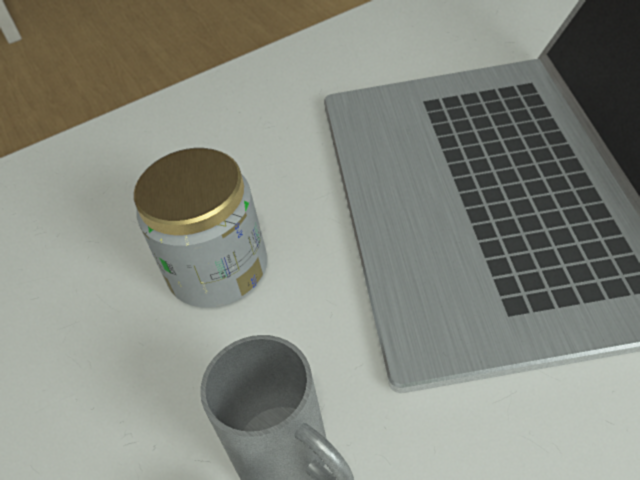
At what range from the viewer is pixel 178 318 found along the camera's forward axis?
53.2cm

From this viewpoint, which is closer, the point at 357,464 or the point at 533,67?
the point at 357,464

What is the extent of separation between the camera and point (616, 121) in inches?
22.56

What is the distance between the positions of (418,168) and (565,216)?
13.4cm

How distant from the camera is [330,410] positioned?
18.33 inches

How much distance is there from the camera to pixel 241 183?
482 millimetres

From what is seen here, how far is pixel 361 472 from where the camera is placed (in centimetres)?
43.4

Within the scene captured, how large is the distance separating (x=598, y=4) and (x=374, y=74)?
0.750 feet

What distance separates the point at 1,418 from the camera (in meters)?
0.489

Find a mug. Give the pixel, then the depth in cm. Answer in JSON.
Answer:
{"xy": [263, 400], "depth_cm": 45.5}

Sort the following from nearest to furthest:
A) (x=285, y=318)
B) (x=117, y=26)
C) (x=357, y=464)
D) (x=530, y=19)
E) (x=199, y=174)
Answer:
1. (x=357, y=464)
2. (x=199, y=174)
3. (x=285, y=318)
4. (x=530, y=19)
5. (x=117, y=26)

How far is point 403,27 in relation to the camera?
2.533 feet

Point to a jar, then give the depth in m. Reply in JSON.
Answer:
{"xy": [201, 226], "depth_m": 0.464}

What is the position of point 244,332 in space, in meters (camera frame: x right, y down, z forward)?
(-0.059, 0.072, 0.516)

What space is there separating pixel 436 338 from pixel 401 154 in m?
0.201

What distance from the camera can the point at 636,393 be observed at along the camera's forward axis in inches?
17.71

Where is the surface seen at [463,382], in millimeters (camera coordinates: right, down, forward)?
(101, 101, 466)

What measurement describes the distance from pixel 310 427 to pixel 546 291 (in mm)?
225

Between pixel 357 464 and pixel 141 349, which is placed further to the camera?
pixel 141 349
